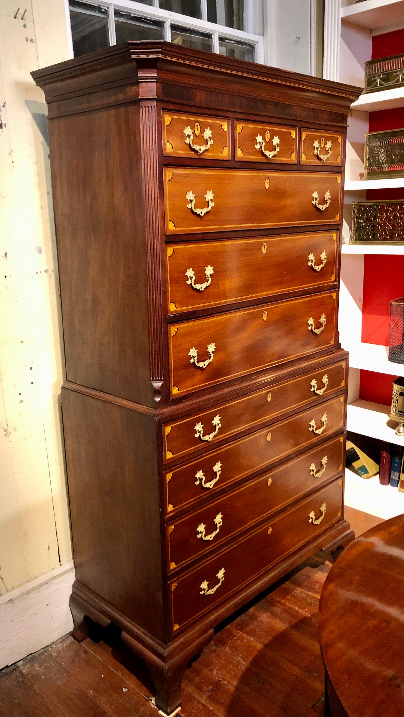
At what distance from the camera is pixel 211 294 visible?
1737 millimetres

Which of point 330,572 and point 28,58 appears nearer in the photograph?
point 330,572

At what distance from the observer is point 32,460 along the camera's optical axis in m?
2.03

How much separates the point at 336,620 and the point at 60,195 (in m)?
1.45

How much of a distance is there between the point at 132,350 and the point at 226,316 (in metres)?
0.32

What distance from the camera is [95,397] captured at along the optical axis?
1834 mm

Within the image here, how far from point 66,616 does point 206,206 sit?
63.1 inches

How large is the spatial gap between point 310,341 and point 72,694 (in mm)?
1465

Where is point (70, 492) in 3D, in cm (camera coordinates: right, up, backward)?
(-48, -49, -209)

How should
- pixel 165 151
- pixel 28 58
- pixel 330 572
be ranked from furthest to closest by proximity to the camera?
pixel 28 58 > pixel 165 151 > pixel 330 572

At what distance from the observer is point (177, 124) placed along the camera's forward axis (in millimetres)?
1541

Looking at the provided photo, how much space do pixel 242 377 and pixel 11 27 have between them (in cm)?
130

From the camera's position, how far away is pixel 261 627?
7.10 ft

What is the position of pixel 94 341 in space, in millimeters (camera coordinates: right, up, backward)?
(-339, 54, -1817)

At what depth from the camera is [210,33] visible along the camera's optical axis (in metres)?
2.44

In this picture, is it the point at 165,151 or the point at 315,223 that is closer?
the point at 165,151

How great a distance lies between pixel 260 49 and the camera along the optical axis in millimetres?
2676

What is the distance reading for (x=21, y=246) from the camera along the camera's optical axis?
189 centimetres

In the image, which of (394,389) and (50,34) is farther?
(394,389)

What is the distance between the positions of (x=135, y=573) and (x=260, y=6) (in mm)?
2486

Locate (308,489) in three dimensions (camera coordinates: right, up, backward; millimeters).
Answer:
(425, -520, -2289)

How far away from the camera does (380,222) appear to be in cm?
266

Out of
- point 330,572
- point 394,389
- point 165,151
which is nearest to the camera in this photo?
point 330,572
